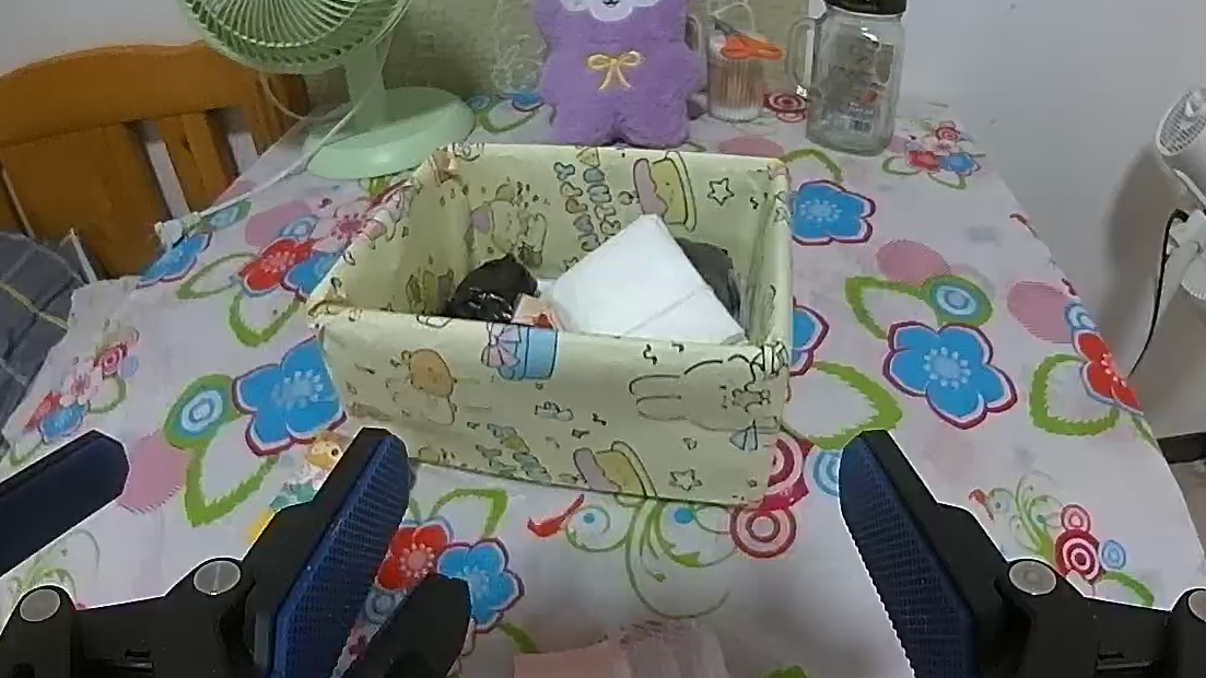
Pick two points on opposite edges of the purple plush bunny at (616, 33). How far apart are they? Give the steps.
True size: about 12.0 cm
Edge pixels: (545, 41), (683, 26)
Apparent size = sqrt((683 - 545)^2 + (41 - 26)^2) = 139 px
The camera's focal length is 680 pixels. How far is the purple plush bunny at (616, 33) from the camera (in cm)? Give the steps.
Depth = focal length * true size / apparent size = 680 * 12.0 / 139 = 58.7 cm
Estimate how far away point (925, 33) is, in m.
0.617
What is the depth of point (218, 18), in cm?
43.5
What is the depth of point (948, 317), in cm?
37.9
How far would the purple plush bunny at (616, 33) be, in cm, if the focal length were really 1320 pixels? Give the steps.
Depth = focal length * true size / apparent size = 1320 * 12.0 / 139 = 114.0 cm
